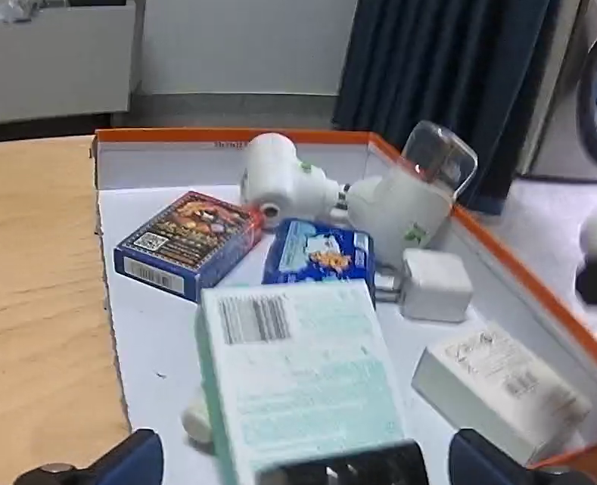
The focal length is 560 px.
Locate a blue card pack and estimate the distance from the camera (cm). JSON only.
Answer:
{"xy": [188, 239], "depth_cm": 32.7}

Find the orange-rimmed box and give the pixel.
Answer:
(551, 284)

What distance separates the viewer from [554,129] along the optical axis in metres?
1.69

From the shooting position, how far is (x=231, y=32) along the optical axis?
5.331 feet

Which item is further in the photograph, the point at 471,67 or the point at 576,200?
the point at 576,200

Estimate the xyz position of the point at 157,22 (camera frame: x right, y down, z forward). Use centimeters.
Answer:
(-40.3, -64.3, 151.8)

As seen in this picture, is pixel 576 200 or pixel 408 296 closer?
pixel 408 296

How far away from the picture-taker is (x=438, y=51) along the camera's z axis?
1.32m

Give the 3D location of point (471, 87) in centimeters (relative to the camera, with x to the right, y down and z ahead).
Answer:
(40.5, -37.6, 127.1)

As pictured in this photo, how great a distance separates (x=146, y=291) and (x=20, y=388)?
96 millimetres

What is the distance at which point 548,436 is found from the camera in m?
0.22

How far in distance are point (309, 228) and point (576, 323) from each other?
0.16 m

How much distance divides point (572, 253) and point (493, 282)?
47.46 inches

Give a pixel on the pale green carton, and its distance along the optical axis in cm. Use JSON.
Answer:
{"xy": [298, 375], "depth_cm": 19.8}

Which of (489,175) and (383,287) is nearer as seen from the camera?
(383,287)

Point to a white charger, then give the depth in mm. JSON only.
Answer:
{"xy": [434, 286], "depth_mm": 319}

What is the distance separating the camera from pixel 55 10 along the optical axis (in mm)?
986

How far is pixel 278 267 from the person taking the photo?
0.956ft

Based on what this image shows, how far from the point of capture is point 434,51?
1.35 m

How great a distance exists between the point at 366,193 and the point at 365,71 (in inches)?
52.61

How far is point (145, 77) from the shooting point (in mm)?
1600
